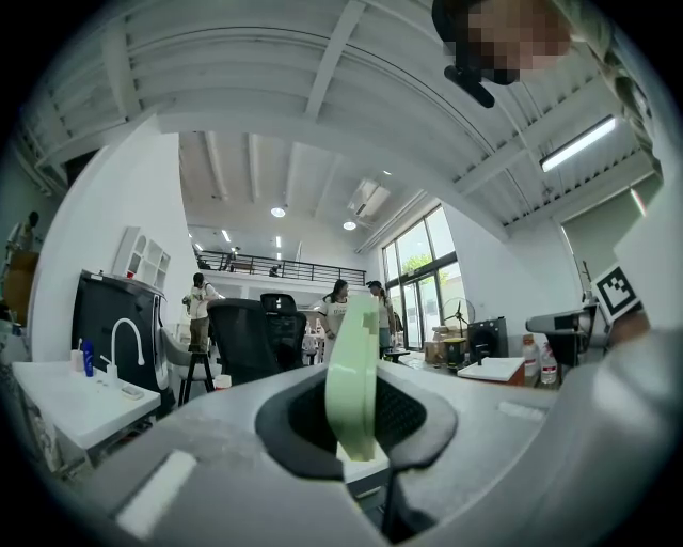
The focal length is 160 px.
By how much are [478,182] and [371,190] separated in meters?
3.781

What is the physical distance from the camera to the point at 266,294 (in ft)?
3.892

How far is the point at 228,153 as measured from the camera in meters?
3.809

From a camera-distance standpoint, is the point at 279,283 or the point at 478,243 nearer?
the point at 478,243

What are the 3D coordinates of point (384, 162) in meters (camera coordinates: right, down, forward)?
(0.354, -1.051, 1.270)

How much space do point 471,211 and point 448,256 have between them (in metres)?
2.320

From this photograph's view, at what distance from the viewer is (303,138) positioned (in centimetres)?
103.3

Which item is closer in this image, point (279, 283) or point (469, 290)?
point (469, 290)

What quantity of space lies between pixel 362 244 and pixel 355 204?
2.419m

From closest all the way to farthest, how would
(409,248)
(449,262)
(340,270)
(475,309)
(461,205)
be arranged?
(461,205) → (475,309) → (449,262) → (409,248) → (340,270)

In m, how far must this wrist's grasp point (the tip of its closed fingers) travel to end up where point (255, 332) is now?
0.640

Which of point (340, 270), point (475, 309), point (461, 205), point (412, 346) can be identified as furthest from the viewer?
point (340, 270)

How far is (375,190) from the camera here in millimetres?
4652

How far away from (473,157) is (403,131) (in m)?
0.879

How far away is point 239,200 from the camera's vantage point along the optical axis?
5.787 meters

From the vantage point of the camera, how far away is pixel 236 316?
2.005 feet

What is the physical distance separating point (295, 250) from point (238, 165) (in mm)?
3947

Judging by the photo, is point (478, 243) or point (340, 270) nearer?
point (478, 243)

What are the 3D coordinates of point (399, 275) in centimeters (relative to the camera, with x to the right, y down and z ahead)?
(199.3, -8.8, 579.7)

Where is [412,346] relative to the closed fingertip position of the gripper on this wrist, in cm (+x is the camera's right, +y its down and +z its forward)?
(213.6, 218.3, 463.6)

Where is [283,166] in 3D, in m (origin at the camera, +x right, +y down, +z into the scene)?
(-2.181, -3.884, 4.736)

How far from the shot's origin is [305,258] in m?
6.605

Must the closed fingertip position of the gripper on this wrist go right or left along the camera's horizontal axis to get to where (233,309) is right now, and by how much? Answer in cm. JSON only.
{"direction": "left", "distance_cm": 49.9}

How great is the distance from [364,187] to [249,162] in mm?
4076

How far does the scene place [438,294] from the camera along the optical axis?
410.1 cm

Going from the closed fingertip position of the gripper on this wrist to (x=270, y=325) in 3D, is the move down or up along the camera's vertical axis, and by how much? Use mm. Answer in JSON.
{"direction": "down", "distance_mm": 317}

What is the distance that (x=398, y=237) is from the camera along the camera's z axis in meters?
6.017
